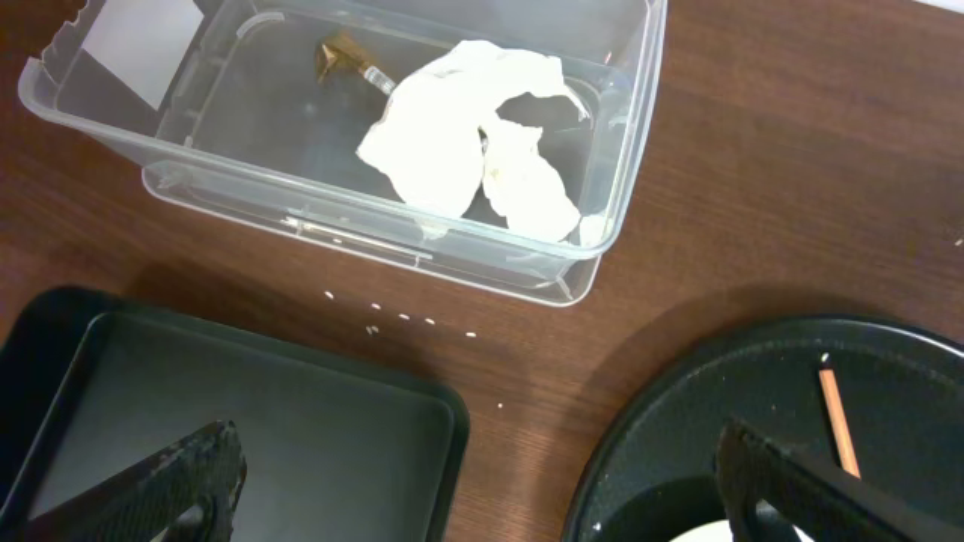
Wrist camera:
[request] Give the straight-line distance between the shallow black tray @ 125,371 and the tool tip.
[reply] About 12.6 inches.
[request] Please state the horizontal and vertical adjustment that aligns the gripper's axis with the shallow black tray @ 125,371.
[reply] Left 9.1 inches, down 4.9 inches.
